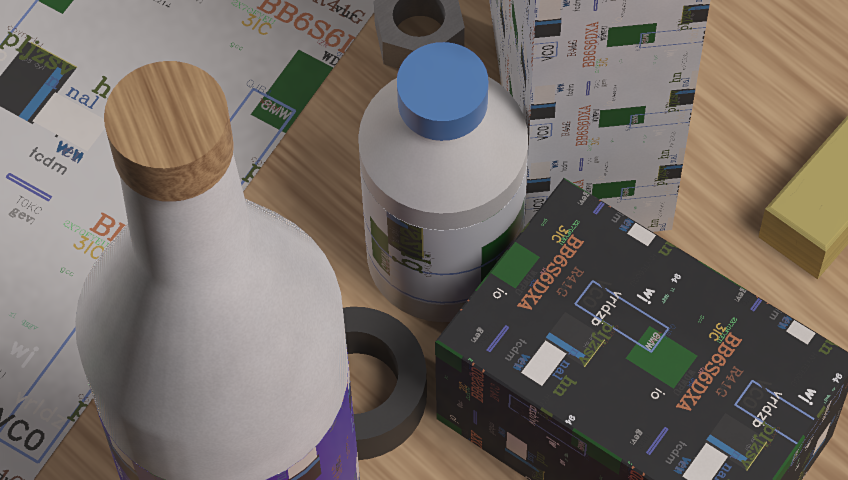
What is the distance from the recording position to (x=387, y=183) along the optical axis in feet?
2.71

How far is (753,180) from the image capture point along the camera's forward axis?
0.92 meters

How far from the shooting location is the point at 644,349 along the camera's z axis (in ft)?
2.68

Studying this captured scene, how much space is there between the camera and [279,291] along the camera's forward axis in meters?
0.66

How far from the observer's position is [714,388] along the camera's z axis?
811mm

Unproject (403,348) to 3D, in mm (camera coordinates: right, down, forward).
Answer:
(-7, 39, 874)

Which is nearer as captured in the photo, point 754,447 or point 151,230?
point 151,230

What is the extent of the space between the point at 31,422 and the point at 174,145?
1.042 ft

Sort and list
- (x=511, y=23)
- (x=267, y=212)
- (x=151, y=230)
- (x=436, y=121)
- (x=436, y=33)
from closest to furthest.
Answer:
(x=151, y=230) < (x=267, y=212) < (x=436, y=121) < (x=511, y=23) < (x=436, y=33)

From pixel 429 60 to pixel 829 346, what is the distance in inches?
6.45

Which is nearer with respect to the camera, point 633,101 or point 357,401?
point 633,101

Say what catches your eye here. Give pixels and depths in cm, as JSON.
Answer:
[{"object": "bottle", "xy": [440, 180], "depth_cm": 81.6}]

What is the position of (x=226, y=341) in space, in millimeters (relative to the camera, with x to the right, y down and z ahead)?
(-53, 27, 656)

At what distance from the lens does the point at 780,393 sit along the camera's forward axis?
81.0 centimetres

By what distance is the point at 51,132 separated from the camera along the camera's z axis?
93.7cm

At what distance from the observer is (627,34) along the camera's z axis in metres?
0.79

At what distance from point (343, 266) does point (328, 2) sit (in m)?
0.12

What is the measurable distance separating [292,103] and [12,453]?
0.569 ft
